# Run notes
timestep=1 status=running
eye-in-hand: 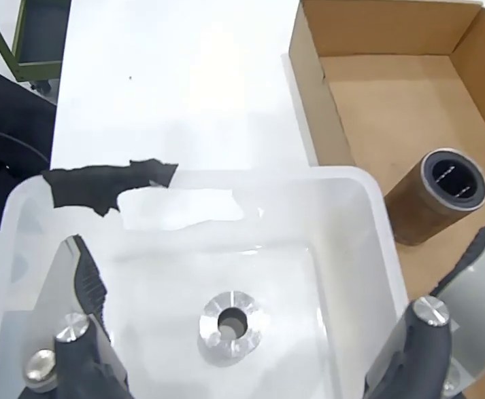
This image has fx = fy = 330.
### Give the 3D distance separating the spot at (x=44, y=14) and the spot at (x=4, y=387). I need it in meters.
1.286

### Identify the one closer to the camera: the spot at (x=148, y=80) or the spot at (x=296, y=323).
spot at (x=296, y=323)

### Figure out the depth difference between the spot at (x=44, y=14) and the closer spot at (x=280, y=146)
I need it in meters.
0.778

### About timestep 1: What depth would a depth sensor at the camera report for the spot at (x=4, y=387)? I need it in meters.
0.140

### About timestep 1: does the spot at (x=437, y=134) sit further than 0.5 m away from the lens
Nope.

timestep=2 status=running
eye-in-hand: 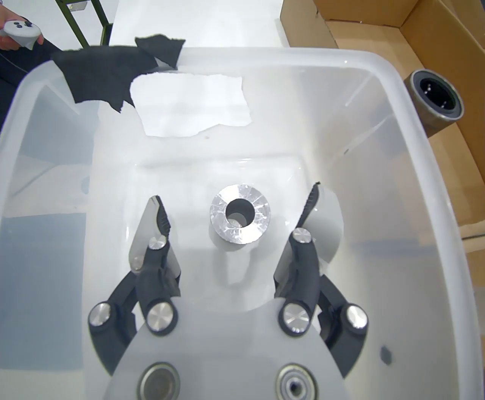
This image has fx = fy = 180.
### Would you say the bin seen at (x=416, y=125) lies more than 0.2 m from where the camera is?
Nope.

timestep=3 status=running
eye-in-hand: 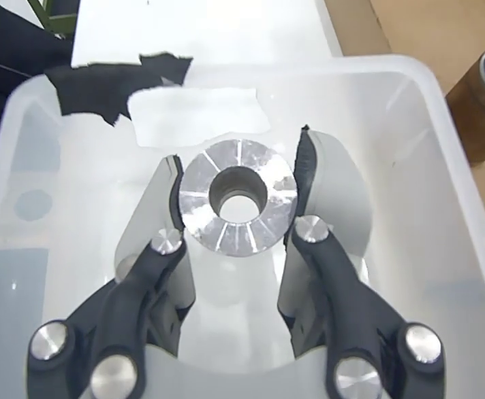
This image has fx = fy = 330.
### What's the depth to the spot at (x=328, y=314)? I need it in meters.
0.075

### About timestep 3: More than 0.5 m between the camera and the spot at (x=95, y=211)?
Nope.

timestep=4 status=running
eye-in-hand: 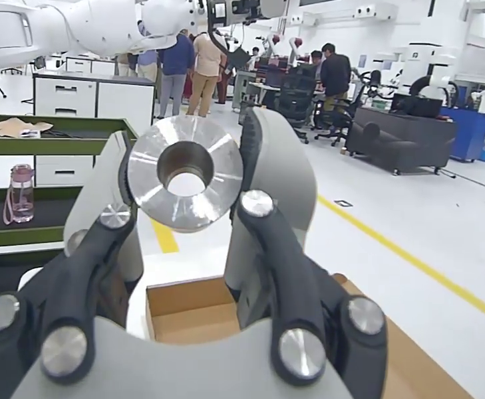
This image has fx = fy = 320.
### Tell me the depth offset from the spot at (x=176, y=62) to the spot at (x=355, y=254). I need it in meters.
-1.771

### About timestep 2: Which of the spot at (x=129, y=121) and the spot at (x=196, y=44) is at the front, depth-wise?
spot at (x=129, y=121)

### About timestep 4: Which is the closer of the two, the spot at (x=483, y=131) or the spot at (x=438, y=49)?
spot at (x=438, y=49)

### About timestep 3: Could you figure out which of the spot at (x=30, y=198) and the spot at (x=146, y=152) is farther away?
spot at (x=146, y=152)

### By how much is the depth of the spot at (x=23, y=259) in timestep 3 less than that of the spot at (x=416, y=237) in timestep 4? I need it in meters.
2.268

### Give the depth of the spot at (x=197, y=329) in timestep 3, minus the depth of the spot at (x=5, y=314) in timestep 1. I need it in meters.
0.055

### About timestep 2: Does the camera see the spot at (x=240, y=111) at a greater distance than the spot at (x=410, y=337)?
Yep.

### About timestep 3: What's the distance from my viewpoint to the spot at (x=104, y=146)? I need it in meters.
0.197

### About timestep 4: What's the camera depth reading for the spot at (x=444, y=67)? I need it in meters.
3.700

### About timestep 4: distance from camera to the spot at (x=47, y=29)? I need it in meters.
0.480

